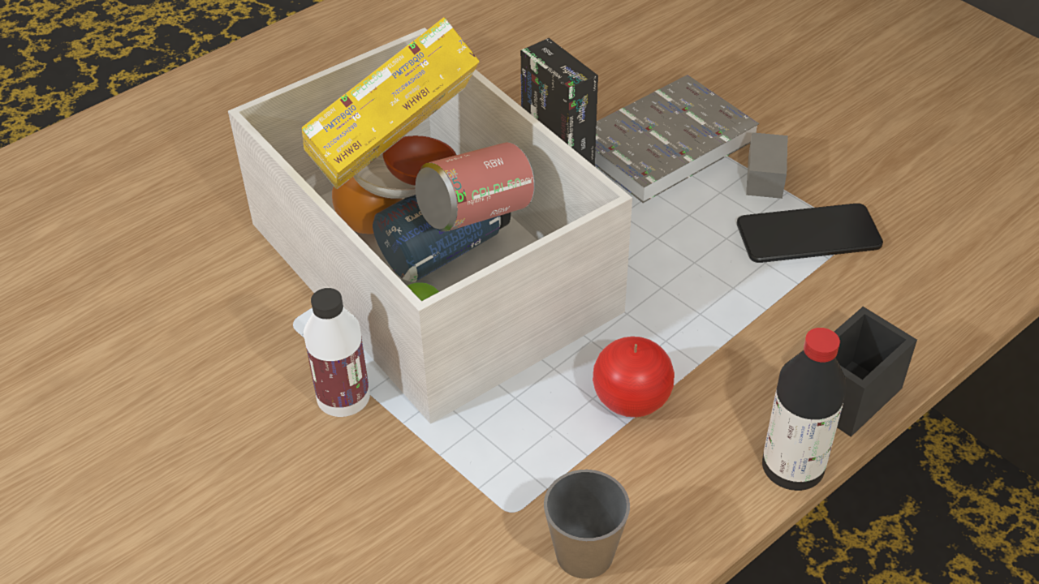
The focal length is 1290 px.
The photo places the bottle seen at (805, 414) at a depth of 1.18 m.
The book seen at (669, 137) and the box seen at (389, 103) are 0.45 m apart.
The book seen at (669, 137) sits 1.60 m from the camera.
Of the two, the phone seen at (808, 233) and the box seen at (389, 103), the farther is the phone.
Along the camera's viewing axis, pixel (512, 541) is 1.22 m out.
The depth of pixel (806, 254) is 1.48 m.
